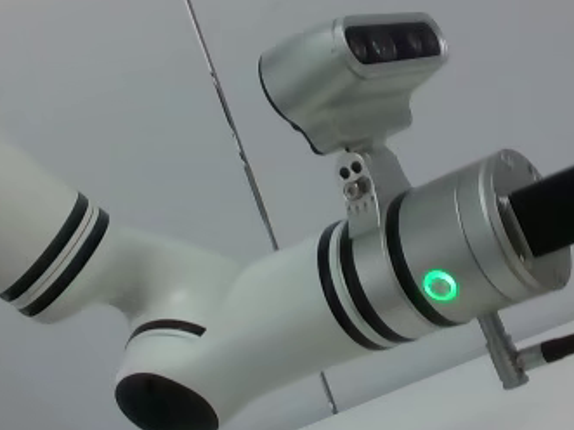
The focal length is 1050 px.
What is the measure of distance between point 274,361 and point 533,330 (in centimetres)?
43.6

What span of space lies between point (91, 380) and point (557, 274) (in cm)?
47.5

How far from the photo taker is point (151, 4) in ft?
2.687

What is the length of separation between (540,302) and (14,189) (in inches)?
20.37

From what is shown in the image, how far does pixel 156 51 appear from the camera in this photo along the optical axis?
0.822 meters

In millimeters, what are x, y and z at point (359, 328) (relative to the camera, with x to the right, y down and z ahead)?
(33, 52, 479)

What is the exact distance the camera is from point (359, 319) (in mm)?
477

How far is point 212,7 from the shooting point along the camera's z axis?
32.56 inches

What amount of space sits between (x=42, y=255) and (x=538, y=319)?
0.503 m

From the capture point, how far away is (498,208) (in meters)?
0.441

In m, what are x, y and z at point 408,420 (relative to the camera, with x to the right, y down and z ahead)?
(0.089, 0.152, 0.772)

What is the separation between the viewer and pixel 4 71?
807 mm

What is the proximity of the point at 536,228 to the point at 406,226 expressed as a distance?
0.056 metres

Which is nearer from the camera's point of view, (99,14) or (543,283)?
(543,283)

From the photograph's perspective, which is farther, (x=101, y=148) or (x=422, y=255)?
(x=101, y=148)

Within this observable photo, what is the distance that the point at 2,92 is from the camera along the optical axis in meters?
0.809

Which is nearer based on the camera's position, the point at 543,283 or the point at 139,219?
the point at 543,283

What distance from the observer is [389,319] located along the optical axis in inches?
18.54

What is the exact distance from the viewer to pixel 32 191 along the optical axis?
513mm

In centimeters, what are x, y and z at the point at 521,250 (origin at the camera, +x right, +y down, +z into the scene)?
(9.9, 1.5, 44.3)

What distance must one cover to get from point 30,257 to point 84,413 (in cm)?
35.4
